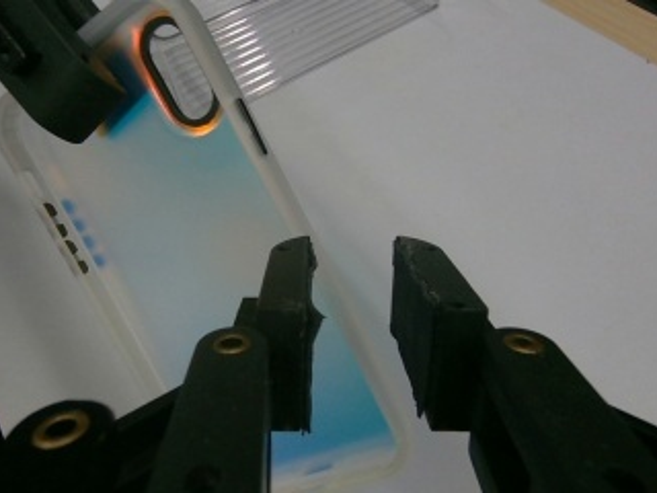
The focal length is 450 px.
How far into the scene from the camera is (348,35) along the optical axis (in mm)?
366

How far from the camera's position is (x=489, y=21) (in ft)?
1.247

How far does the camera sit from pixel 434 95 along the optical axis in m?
0.334

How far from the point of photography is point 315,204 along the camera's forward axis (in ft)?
0.927

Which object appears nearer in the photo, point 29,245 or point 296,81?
point 29,245

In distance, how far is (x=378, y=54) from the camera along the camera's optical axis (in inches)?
14.02

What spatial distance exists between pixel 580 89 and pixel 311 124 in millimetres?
205

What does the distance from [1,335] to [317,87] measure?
0.260 metres

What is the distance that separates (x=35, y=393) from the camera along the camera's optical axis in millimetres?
221

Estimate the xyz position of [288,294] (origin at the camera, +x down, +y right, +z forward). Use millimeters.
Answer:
(9, -7, 80)

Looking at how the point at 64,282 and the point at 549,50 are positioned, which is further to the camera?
the point at 549,50

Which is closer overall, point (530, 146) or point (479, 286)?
point (479, 286)

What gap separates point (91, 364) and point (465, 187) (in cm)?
24.2

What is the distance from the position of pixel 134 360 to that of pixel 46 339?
2.07 inches

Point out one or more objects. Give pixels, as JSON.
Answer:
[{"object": "case", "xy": [189, 237]}]

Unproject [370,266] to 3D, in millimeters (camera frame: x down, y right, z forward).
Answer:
(11, 24, 261)

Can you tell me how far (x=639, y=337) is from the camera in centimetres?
24.2

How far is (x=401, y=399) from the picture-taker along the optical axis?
8.82 inches
